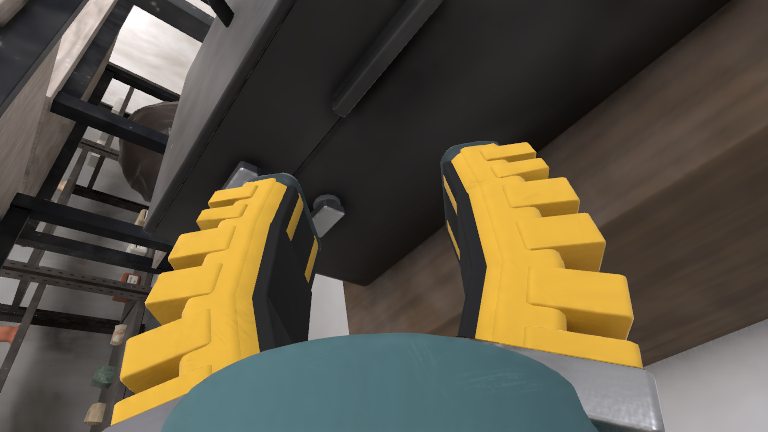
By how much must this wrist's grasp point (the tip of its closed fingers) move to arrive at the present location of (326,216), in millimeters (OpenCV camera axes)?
(-34, -1, 127)

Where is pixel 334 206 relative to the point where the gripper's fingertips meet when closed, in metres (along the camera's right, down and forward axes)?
(-0.029, -0.008, 0.127)

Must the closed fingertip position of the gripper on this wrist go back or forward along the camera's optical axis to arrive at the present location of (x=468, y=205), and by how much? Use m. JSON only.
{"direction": "back", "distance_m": 0.025}

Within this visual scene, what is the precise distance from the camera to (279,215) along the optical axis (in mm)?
104

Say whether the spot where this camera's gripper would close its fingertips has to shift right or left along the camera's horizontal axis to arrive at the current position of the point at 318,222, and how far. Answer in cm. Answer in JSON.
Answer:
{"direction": "left", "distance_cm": 3.9}

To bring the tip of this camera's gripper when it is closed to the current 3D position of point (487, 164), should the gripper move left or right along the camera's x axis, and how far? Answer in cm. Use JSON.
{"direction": "right", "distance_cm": 2.9}

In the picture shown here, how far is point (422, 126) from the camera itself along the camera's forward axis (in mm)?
222

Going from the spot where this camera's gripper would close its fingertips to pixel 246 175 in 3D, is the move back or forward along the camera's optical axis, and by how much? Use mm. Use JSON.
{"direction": "forward", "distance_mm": 91}

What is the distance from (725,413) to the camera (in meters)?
0.411

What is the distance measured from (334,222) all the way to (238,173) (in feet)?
0.224

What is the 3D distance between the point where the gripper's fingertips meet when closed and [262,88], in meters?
0.109

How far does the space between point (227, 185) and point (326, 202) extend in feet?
0.190

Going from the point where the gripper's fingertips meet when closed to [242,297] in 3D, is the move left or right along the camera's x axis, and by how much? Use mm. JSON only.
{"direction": "left", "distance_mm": 27}

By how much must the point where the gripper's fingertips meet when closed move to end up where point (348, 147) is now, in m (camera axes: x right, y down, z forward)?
(-0.018, -0.041, 0.106)

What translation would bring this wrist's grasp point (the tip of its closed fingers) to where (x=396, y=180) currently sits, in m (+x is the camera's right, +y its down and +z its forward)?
(0.010, -0.024, 0.133)

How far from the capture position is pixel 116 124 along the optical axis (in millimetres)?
1246

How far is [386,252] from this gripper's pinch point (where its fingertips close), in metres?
0.194

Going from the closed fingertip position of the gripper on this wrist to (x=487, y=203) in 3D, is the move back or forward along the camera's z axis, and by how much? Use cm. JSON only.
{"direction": "back", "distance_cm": 2.9}

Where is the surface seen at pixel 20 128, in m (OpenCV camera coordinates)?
(-0.842, -0.203, 0.908)

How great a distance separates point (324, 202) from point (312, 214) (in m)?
0.013
